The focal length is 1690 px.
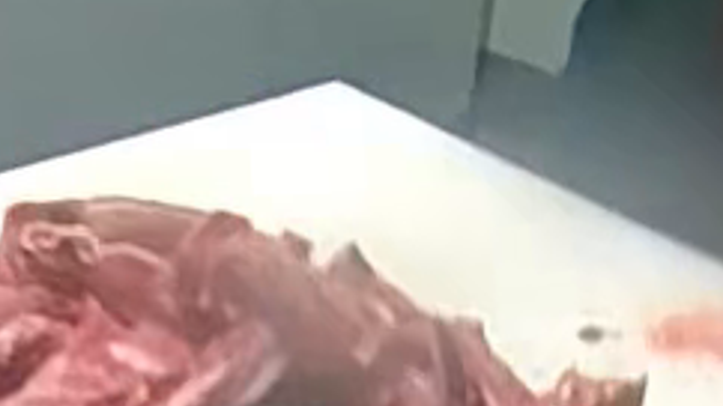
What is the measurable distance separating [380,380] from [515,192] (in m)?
0.343

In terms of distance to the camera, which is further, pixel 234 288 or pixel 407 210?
pixel 407 210

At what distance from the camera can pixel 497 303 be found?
113.9 centimetres

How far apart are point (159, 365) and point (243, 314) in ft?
0.153

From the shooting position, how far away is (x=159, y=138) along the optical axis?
1.152 meters

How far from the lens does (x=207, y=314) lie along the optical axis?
2.710 feet

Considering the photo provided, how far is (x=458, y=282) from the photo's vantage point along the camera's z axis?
44.93 inches

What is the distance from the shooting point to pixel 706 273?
3.478 ft

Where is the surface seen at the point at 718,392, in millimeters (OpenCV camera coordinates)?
(204, 108, 966)

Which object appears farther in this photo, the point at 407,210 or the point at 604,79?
the point at 604,79

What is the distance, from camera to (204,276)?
827 mm

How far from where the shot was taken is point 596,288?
1108 mm

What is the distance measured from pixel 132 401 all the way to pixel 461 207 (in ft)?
1.382

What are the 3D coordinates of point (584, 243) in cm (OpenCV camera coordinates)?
(14.6, 2.7, 111.0)

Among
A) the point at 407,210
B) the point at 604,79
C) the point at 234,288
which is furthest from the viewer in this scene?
the point at 604,79

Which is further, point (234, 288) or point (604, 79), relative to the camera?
point (604, 79)

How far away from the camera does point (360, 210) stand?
116.0cm

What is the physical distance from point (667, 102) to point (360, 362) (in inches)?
21.58

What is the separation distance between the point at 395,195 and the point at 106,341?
37.7 cm

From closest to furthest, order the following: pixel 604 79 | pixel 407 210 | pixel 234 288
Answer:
pixel 234 288
pixel 407 210
pixel 604 79

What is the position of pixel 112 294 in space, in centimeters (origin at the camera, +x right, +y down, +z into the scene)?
(-12.4, 4.5, 83.7)

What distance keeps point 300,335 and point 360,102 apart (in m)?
0.417

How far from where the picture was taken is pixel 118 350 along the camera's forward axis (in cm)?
80.4
